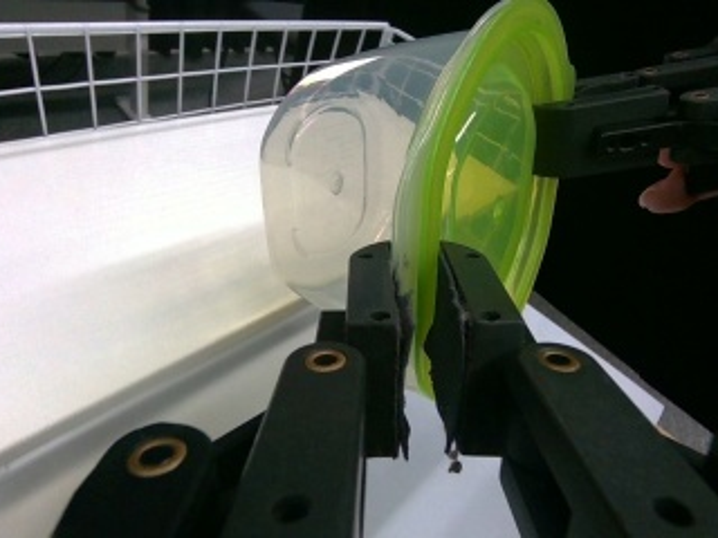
closer one? the yellow-green lid seen at <488, 191> / pixel <250, 328> Answer: yellow-green lid seen at <488, 191>
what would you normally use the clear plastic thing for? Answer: storing food
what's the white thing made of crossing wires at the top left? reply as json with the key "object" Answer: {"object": "wire rack"}
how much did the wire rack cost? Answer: i can't tell its price from a photo.
